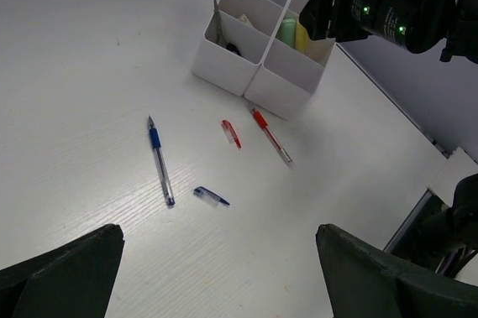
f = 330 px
1. Which direction, left or right, aligns the end effector with the red pen near (258, 116)?
right
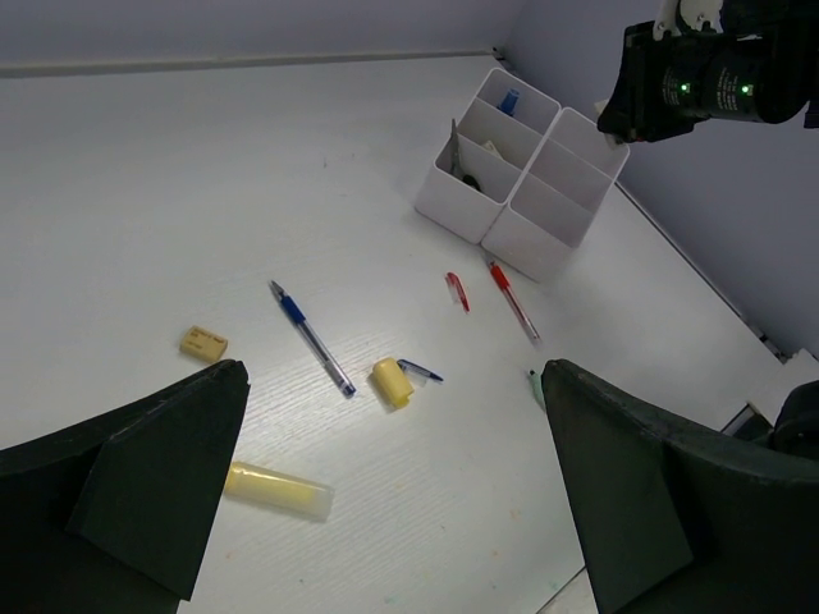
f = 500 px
2. Which direction, left or right, aligns the end effector with the blue pen near (330, 365)?
left
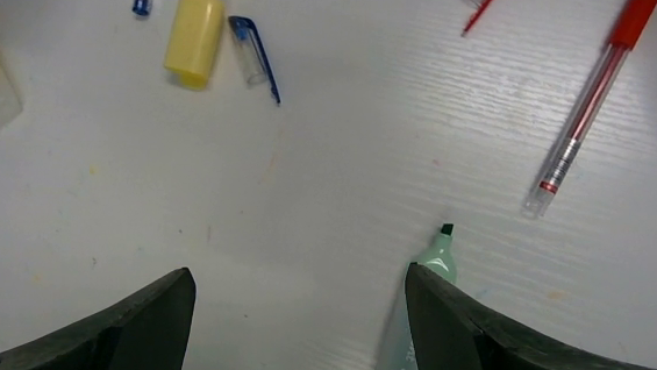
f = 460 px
3. Which direction, left or right, aligns the end effector with the blue pen near (255, 61)?
left
